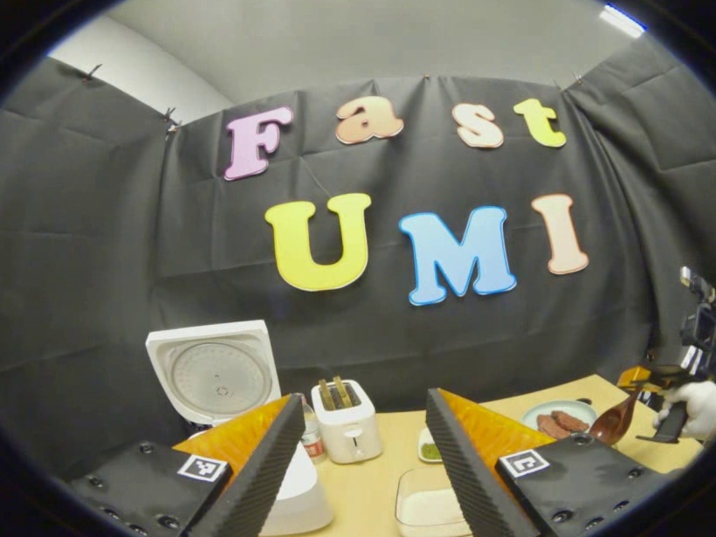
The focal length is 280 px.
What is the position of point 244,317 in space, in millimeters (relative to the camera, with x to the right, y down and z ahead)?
(-394, 193, 901)

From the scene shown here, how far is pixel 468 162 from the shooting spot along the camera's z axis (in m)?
0.840

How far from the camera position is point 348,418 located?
0.523 meters

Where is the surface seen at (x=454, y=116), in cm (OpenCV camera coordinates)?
(36.0, -64.7, 85.4)

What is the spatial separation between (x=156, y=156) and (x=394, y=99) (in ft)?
3.509

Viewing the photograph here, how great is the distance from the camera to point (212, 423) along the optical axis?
47.8 cm

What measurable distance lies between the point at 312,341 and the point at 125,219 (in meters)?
0.877

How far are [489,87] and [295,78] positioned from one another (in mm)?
2017

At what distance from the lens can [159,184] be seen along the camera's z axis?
3.112ft

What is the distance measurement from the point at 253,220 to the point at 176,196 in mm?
417

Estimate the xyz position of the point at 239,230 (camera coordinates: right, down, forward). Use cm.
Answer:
(-42.3, -15.2, 92.6)

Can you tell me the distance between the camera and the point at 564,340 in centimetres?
74.5

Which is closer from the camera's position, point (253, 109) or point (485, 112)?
point (485, 112)

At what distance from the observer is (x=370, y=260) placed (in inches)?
34.43

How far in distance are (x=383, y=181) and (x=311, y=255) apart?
1.219ft

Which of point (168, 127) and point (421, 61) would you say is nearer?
point (168, 127)

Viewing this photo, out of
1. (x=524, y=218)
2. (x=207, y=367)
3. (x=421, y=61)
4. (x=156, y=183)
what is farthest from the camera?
(x=421, y=61)

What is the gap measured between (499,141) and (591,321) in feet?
2.691

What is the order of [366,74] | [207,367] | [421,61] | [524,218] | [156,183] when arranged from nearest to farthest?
[207,367]
[524,218]
[156,183]
[421,61]
[366,74]

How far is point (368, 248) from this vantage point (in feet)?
2.870

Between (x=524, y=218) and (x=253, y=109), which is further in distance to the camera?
(x=253, y=109)

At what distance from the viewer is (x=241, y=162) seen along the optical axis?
3.150 ft

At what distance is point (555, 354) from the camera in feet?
2.458
